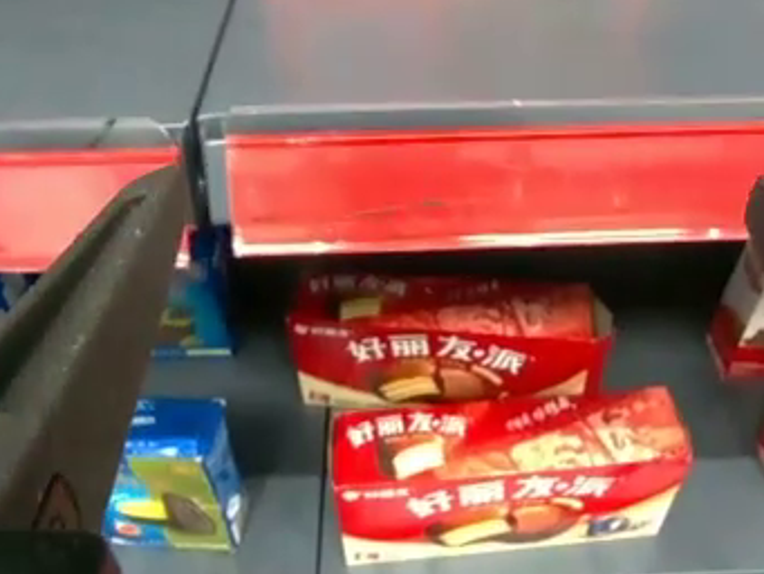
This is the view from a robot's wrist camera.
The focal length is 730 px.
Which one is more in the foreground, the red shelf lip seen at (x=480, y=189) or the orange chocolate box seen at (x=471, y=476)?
It's the red shelf lip.

